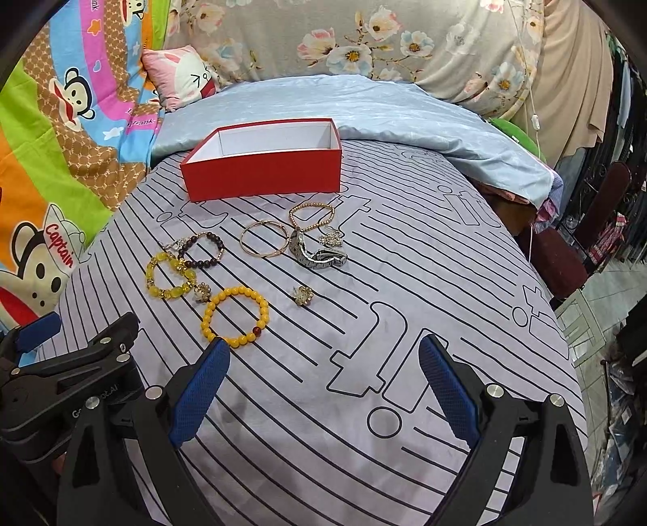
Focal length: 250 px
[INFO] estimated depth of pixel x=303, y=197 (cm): 33.4
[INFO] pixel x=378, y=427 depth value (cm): 15.4
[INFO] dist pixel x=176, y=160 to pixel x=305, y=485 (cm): 60.7
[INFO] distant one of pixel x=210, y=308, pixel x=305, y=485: pixel x=210, y=308
